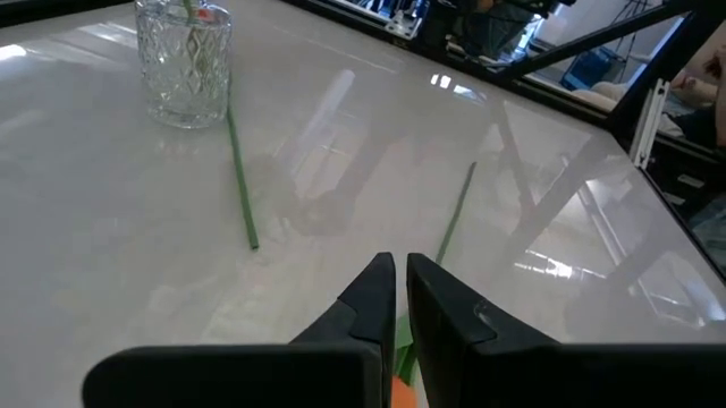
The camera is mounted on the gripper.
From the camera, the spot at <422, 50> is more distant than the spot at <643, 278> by 302 millimeters.
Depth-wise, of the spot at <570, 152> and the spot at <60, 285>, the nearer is the spot at <60, 285>.
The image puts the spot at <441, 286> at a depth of 82 millimeters.
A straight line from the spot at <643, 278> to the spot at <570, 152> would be 242 millimeters long.
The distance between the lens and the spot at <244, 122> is 334 millimeters.
